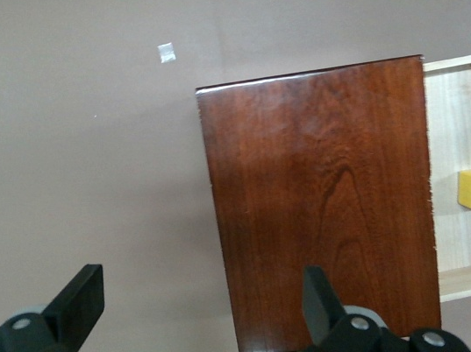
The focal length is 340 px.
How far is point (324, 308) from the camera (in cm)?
11.4
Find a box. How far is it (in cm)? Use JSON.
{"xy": [319, 194], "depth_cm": 39.4}
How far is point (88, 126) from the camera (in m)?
0.594
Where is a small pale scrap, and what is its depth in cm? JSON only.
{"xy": [168, 52], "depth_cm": 57.6}
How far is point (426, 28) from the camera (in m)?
0.570
